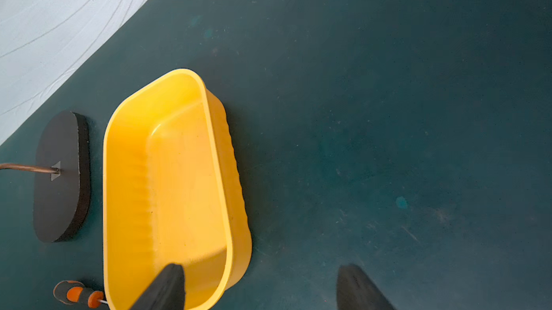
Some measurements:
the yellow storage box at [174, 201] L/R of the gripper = Left
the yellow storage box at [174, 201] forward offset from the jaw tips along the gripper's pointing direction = 21.4 cm
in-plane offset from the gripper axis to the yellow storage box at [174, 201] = 10.2 cm to the left, then 14.8 cm down
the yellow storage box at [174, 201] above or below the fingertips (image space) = Above
